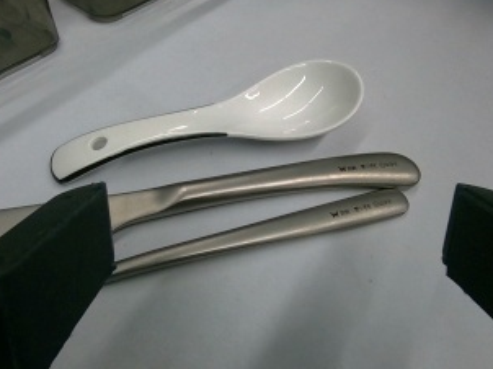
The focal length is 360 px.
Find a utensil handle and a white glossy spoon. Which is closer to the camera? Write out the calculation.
Utensil handle: pixel (364, 209), depth ≈ 14.2 cm
White glossy spoon: pixel (302, 102), depth ≈ 16.4 cm
Compare the depths: 14.2 < 16.4
Answer: utensil handle
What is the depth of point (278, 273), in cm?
12.6
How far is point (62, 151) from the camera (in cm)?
13.6
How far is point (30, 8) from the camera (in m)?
0.155
